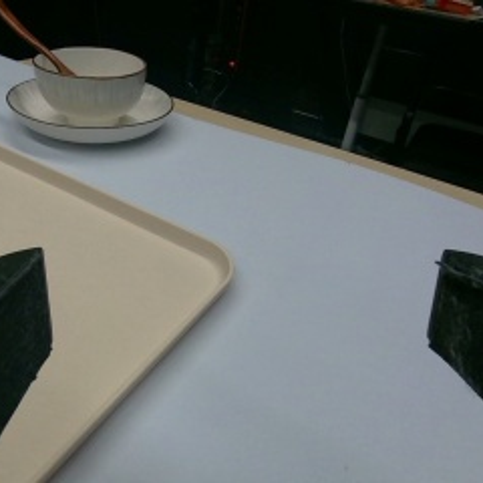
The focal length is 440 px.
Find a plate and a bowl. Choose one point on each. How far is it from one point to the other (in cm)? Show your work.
Plate: at (151, 111), depth ~ 49.3 cm
Bowl: at (95, 95), depth ~ 42.4 cm
Gap across the image ~ 4.7 cm
Depth gap = 49.3 - 42.4 = 6.9 cm
Distance = sqrt(gap across the image**2 + depth gap**2) = sqrt(4.7**2 + 6.9**2) = 8.3 cm
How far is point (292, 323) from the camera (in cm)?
27.6
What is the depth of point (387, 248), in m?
0.354
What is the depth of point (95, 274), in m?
0.290
